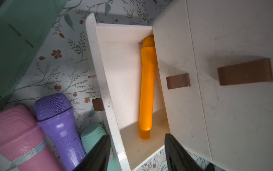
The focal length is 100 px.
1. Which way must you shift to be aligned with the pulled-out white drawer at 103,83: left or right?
Horizontally, the pulled-out white drawer at 103,83 is offset from the gripper to the left.
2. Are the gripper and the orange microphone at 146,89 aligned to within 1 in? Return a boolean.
False
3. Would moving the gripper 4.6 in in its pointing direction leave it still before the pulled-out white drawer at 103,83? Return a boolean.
False
